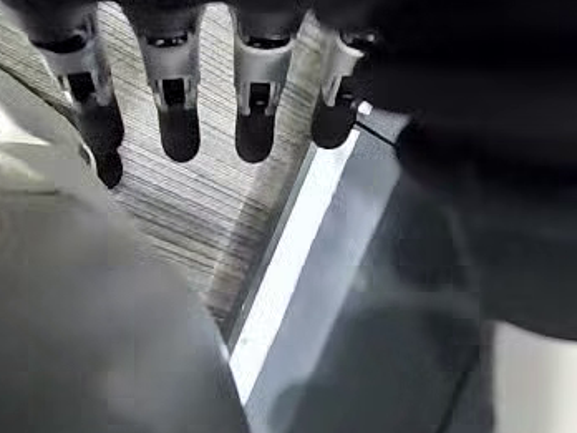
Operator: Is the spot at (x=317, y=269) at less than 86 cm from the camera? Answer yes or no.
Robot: Yes.
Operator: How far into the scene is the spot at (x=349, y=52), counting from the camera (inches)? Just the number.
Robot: 5.6
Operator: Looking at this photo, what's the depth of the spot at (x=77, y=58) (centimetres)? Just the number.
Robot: 15.1
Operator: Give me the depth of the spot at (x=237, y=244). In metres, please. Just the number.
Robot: 0.739
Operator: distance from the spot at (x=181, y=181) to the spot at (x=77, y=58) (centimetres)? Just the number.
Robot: 54.6
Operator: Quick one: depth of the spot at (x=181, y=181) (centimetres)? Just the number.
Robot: 69.1
